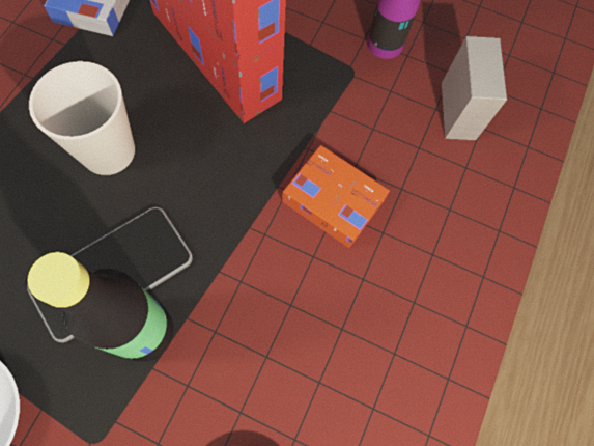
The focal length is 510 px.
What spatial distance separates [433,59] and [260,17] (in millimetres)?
278

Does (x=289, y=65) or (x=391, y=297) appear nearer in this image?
(x=391, y=297)

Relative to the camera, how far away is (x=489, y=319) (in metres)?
0.539

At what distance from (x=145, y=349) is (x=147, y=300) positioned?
63 millimetres

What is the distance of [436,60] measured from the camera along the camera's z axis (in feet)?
2.131

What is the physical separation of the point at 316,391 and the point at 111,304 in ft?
0.788

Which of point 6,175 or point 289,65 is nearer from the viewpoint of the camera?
point 6,175

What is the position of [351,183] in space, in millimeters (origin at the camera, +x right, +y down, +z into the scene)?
(60, -43, 553)

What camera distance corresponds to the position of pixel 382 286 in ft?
1.788

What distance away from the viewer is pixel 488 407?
1.089 meters

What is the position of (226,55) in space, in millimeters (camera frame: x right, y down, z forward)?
(-71, -169, 514)

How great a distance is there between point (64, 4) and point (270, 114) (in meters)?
0.285

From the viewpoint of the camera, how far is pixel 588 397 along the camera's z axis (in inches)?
43.55

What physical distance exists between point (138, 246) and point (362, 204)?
0.797 ft

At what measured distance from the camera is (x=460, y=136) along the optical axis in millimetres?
604

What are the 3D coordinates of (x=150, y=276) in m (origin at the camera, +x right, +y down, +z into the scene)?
(-0.153, 0.056, 0.527)

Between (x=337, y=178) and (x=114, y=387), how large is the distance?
0.313 m

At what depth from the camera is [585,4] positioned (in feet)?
2.272

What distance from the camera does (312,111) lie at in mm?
614

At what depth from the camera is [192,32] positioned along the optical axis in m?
0.565
